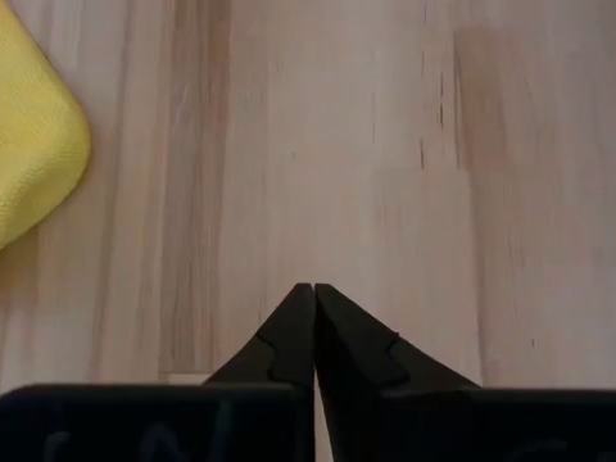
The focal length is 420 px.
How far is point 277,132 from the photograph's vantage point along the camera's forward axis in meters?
0.195

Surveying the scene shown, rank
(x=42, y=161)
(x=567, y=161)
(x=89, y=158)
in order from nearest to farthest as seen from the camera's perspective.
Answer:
1. (x=42, y=161)
2. (x=89, y=158)
3. (x=567, y=161)

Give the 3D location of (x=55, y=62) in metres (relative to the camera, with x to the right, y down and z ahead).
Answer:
(-0.122, -0.081, 0.192)

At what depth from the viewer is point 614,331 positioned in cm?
19.2

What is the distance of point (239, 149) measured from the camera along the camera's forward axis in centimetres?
19.2

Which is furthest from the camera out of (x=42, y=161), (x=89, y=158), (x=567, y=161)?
(x=567, y=161)

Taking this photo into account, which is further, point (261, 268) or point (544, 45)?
point (544, 45)

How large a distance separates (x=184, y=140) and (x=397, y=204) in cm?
10.3

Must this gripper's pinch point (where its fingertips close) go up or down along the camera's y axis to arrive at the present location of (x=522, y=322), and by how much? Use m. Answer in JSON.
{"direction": "down", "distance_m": 0.020}

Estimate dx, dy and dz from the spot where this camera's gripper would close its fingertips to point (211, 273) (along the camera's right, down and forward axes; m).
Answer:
(-0.046, -0.001, 0.071)

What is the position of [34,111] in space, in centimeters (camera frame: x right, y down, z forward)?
(-11.7, -5.1, 16.9)

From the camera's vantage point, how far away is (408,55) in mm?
208

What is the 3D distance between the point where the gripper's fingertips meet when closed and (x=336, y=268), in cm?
7.7

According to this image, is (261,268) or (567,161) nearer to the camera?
(261,268)

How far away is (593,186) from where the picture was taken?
204 millimetres

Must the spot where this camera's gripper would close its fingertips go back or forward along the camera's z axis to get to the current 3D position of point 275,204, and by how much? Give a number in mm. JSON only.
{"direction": "forward", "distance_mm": 79}

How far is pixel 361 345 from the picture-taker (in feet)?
0.234

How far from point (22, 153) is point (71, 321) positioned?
73mm

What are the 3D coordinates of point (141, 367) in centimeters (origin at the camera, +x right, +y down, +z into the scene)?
(-7.1, 5.8, 17.2)

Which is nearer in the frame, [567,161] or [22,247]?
[22,247]

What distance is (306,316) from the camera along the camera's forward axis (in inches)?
3.28

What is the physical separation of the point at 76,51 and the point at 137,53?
0.098 feet

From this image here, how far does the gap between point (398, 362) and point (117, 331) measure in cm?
14.6

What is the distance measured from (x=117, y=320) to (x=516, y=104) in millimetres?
212

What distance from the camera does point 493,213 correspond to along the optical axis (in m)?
0.197

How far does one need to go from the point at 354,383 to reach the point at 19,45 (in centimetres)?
21.3

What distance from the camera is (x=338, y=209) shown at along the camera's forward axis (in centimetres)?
19.1
